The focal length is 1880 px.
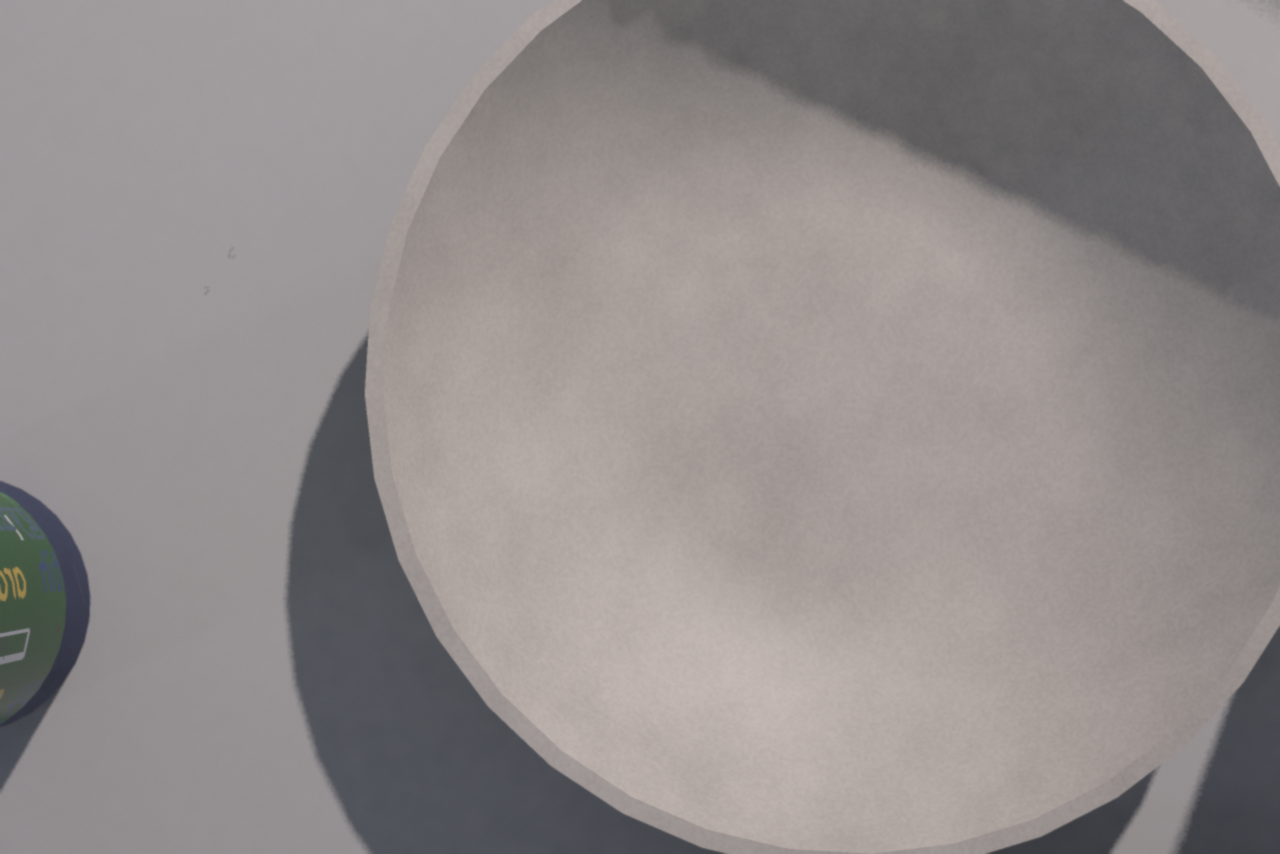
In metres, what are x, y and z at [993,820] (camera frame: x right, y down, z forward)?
(0.058, 0.064, 0.306)

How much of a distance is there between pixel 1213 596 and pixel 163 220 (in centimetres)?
19.8

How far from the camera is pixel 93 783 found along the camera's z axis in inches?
13.43

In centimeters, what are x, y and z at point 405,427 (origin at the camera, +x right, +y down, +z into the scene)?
(-3.9, 0.0, 31.2)

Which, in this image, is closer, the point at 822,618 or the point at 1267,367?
the point at 1267,367

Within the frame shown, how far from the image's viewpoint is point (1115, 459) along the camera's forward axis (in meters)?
0.34

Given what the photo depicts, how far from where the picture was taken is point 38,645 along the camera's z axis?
0.32m

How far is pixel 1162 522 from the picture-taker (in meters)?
0.33

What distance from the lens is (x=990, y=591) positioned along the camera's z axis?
337 mm

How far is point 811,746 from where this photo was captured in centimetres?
32.4

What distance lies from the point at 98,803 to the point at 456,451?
3.73 inches

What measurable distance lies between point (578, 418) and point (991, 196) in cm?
8.5

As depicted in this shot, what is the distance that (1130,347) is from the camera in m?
0.34

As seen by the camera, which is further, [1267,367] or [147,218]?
[147,218]

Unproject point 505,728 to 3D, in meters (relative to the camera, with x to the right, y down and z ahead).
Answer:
(-0.024, 0.055, 0.342)

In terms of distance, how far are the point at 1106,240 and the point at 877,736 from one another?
97 mm

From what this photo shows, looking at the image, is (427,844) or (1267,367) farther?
(427,844)

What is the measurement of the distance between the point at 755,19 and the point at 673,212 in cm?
3.8

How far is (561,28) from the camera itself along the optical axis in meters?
0.31

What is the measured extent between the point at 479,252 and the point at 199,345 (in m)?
0.06

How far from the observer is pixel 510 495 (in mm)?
328
